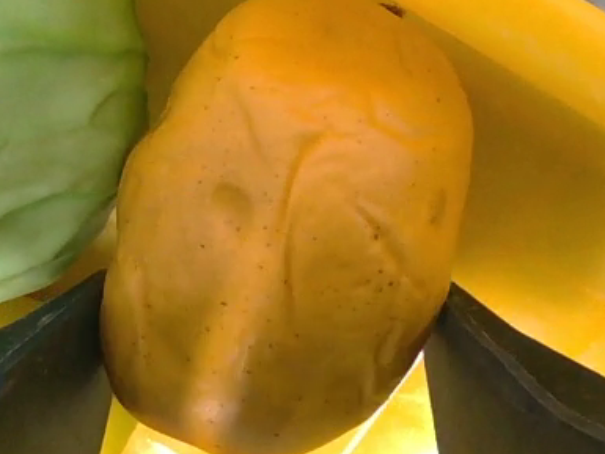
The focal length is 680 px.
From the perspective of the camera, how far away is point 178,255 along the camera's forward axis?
108 mm

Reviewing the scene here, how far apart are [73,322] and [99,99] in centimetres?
3.8

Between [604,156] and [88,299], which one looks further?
[604,156]

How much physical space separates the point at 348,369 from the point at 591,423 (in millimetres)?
48

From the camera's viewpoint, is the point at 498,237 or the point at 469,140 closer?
the point at 469,140

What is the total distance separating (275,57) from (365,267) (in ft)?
0.12

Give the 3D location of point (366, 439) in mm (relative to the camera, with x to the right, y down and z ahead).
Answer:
(17, 55, 180)

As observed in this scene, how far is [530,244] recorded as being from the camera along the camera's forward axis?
155 mm

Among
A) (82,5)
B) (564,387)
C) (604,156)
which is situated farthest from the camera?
(604,156)

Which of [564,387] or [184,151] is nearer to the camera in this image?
[564,387]

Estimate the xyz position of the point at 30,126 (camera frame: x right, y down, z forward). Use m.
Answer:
(-0.042, -0.016, 0.104)

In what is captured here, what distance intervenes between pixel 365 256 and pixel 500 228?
0.197 feet

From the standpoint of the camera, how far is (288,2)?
0.372ft

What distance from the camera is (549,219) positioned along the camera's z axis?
15.2cm

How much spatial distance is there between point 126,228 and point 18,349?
27 millimetres

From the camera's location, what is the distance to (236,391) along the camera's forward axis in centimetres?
11.1

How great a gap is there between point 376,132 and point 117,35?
4.8 cm

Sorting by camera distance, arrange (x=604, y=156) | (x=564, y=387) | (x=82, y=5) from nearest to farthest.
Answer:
(x=564, y=387), (x=82, y=5), (x=604, y=156)

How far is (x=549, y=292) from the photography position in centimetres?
15.7

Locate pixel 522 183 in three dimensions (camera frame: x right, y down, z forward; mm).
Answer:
(49, -10, 151)

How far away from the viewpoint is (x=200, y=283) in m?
0.11

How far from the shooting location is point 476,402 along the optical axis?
8.8 centimetres

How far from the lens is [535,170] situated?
0.490 ft
